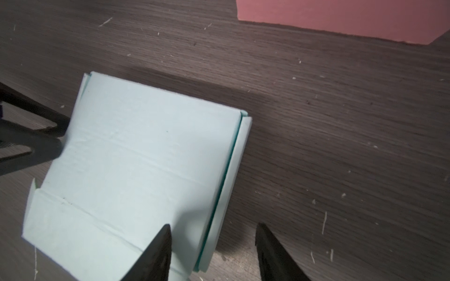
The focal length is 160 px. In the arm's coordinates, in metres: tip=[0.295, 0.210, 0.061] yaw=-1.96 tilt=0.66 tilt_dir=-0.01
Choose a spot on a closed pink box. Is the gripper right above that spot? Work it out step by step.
Closed pink box: pixel (340, 19)
Spot straight below the gripper: (219, 228)
Gap right in the image ≈ 0.087 m
Gap up in the image ≈ 0.138 m
Image right, in the arm's axes = (cos(yaw), sin(yaw)) = (cos(-1.96), sin(-1.96)) = (-0.379, -0.925)
Image up, in the arm's axes = (-sin(yaw), cos(yaw)) = (0.925, -0.379)
Move = gap right × image right + gap up × image up = 0.087 × (-0.379, -0.925) + 0.138 × (0.925, -0.379) = (0.095, -0.133) m
Target = tip + move = (0.295, 0.210) + (0.095, -0.133) = (0.390, 0.077) m
Length of the move = √(0.095² + (-0.133)²) = 0.163 m
Lined up (within 0.02 m)? 0.163 ≥ 0.02, so no
